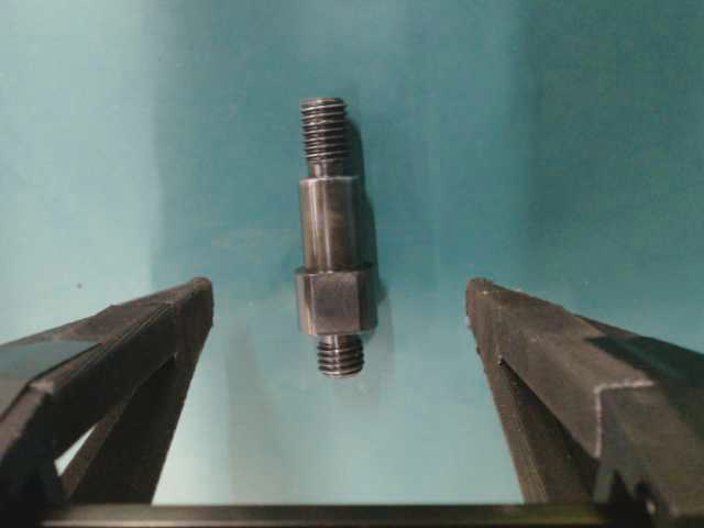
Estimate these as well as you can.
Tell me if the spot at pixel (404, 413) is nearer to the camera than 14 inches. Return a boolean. true
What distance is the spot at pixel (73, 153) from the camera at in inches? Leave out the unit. 7.0
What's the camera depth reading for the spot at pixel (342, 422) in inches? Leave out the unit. 7.9
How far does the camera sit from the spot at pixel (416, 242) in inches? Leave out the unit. 7.5
